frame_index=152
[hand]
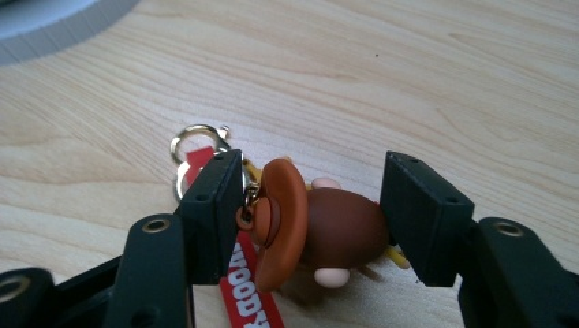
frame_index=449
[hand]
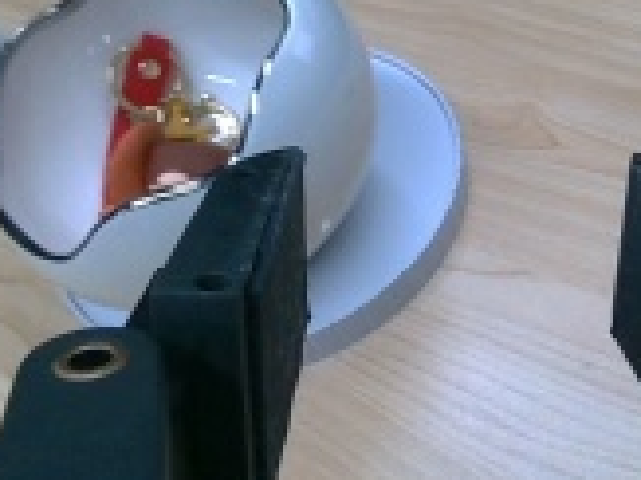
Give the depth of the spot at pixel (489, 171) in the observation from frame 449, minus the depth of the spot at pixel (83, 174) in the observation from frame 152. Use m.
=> 0.203 meters
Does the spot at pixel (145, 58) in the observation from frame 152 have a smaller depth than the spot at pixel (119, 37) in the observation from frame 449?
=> yes
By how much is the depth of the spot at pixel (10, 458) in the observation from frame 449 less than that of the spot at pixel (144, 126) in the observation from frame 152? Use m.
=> 0.079 meters
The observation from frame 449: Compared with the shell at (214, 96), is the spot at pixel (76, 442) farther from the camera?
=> no
